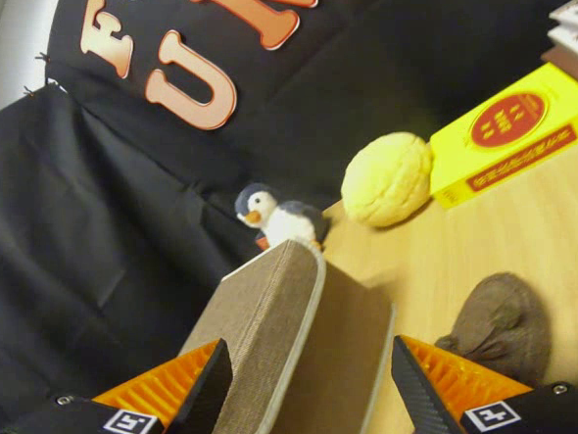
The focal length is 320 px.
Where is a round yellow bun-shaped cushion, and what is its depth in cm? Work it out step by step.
Position in the image: (385, 188)
Edges: (343, 179), (429, 179)
Size in pixels = 429 − 343 = 86 px
Actual size ≈ 13.7 cm
Depth = focal length × actual size / size in pixels = 320 × 13.7 / 86 = 51.0 cm
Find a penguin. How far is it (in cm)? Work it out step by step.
Position in the image: (289, 220)
Edges: (235, 201), (323, 240)
Size in pixels = √((323 − 235)² + (240 − 201)²) = 96 px
Actual size ≈ 21.1 cm
Depth = focal length × actual size / size in pixels = 320 × 21.1 / 96 = 70.3 cm
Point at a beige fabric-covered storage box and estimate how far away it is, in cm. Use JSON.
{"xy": [303, 320], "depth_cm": 27.0}
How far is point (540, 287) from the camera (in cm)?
23.4
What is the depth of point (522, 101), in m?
0.38
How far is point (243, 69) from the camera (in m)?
0.70
